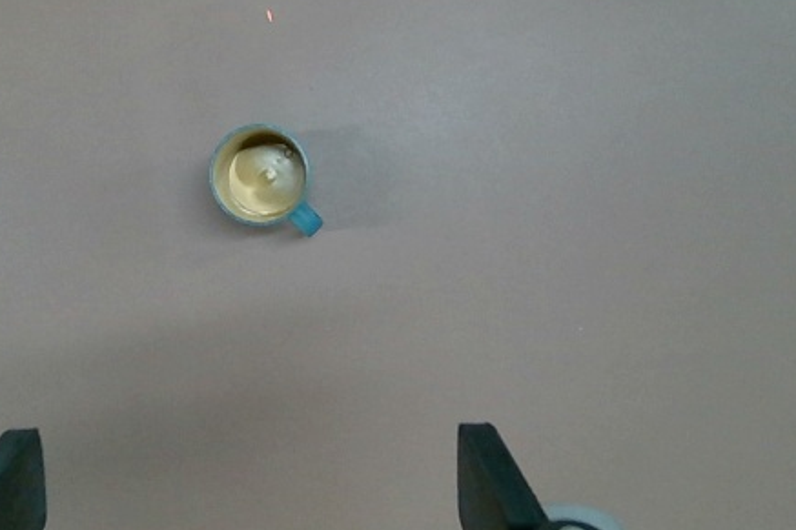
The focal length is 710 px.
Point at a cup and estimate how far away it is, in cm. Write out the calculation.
Position in the image: (259, 172)
Opposite edges: (248, 127), (270, 224)
Size in the image = sqrt((270 - 248)^2 + (224 - 127)^2) = 99 px
True size: about 9.1 cm
Distance = focal length * true size / size in the image = 710 * 9.1 / 99 = 65.3 cm
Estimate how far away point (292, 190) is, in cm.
66.6
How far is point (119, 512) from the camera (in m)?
0.661
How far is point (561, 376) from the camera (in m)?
0.651
